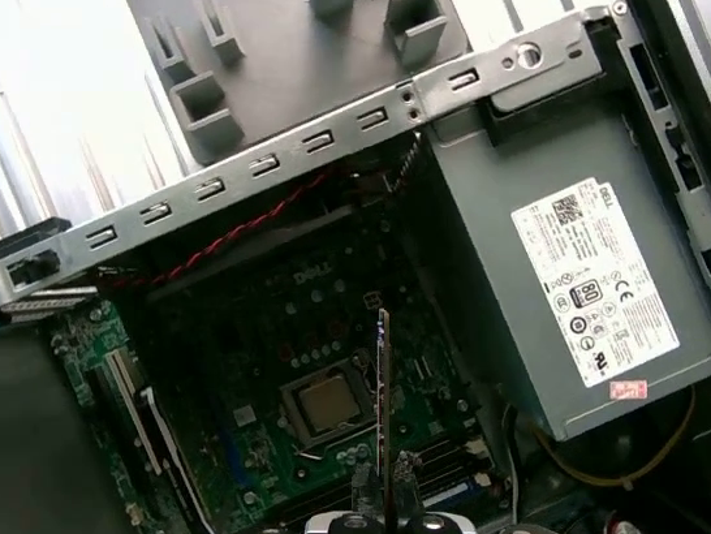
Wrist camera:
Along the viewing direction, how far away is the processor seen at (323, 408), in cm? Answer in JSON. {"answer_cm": 33.9}
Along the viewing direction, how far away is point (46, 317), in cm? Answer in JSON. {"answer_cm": 33.3}
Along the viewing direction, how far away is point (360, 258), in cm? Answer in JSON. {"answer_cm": 34.9}
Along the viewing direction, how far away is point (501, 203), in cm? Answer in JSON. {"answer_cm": 20.9}
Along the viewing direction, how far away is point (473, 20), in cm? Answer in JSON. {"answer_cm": 36.9}
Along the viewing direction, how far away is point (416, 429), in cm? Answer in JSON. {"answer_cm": 34.6}
